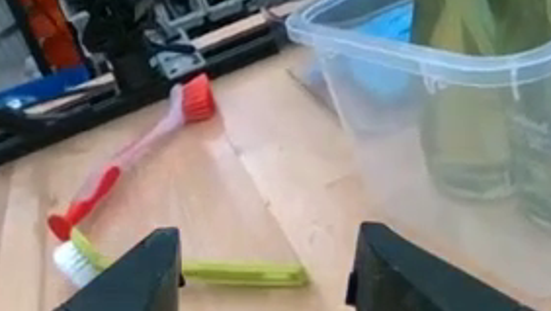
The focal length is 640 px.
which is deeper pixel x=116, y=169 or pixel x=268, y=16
pixel x=268, y=16
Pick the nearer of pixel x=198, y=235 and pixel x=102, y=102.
pixel x=198, y=235
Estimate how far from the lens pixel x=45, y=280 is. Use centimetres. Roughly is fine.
49 cm
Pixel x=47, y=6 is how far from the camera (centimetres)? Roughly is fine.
262 cm
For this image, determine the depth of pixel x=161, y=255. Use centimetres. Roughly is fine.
9 cm
